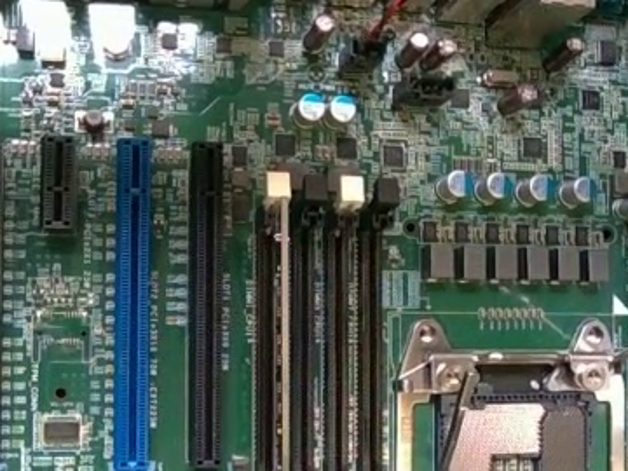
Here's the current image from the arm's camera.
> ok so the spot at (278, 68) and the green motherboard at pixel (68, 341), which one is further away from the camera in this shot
the spot at (278, 68)
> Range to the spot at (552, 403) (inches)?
8.5 inches
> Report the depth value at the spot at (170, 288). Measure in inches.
7.6 inches
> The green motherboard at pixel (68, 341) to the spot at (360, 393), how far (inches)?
3.4 inches
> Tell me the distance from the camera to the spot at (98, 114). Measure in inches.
7.6 inches
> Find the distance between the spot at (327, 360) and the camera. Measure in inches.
7.9 inches
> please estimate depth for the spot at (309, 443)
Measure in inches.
7.7 inches
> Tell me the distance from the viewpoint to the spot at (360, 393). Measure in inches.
7.9 inches
